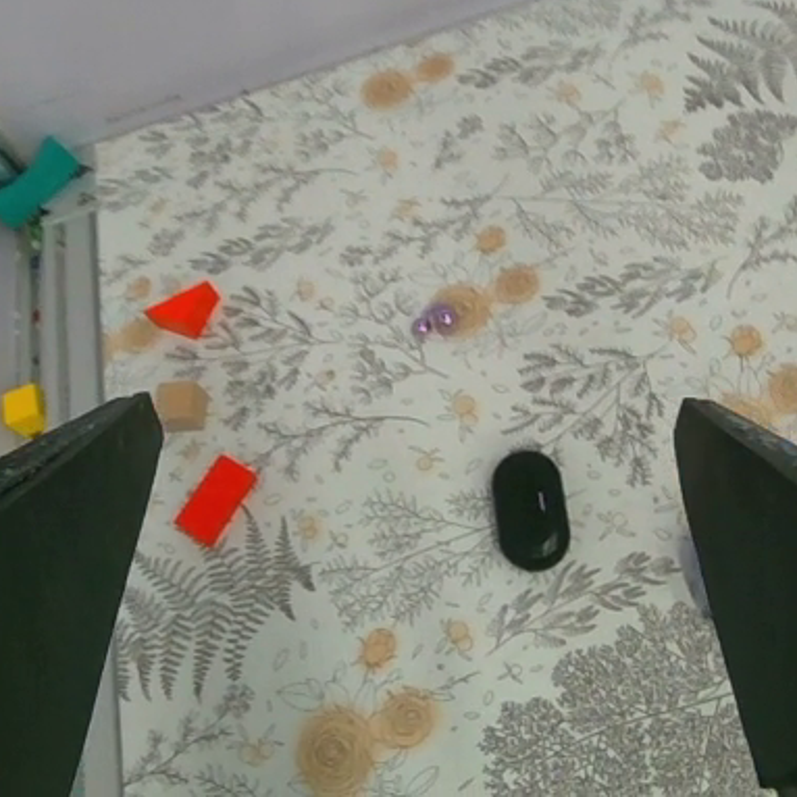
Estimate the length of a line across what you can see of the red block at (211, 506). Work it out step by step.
Physical size: about 4.9 cm
Endpoints: (193, 535), (239, 463)
Size in the image = sqrt((239 - 193)^2 + (535 - 463)^2) = 85 px
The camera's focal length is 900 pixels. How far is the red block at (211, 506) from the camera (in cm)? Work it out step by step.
Distance = focal length * physical size / size in the image = 900 * 4.9 / 85 = 51.9 cm
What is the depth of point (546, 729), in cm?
45.2
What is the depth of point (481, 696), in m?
0.465
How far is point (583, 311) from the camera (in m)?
0.559
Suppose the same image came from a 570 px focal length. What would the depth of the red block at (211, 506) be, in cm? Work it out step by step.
Distance = focal length * physical size / size in the image = 570 * 4.9 / 85 = 32.9 cm
